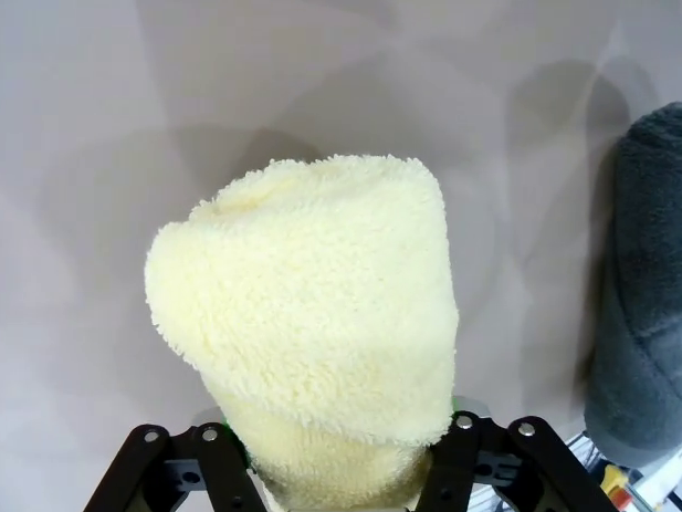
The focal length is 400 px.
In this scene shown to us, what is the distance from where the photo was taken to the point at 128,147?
0.394ft

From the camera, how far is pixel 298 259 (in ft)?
0.250

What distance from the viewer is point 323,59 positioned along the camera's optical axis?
127mm

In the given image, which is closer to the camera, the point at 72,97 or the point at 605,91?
the point at 72,97

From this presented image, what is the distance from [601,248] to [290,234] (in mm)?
185

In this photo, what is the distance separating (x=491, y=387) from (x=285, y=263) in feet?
0.534

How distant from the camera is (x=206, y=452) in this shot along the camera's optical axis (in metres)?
0.090

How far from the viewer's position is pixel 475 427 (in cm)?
10.0

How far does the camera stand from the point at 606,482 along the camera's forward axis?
51.3cm

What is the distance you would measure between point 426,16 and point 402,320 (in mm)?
114

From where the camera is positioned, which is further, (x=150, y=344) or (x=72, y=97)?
(x=150, y=344)

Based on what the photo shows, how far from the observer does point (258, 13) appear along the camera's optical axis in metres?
0.116

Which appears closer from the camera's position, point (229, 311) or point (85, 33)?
point (229, 311)

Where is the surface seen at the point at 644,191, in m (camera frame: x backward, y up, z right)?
(-0.136, 0.028, 0.131)

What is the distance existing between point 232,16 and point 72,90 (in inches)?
2.41

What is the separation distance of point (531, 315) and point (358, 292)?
14.3 centimetres

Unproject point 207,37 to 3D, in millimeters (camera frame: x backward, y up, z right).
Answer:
(-115, 73, -45)

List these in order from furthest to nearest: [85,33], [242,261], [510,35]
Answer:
[510,35] → [85,33] → [242,261]

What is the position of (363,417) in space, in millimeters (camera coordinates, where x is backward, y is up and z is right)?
(-83, -35, 5)

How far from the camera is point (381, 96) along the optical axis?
0.444 ft

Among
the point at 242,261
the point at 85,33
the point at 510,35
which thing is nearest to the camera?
the point at 242,261

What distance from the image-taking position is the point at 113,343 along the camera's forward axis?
13.9cm

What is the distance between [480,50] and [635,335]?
15.0cm
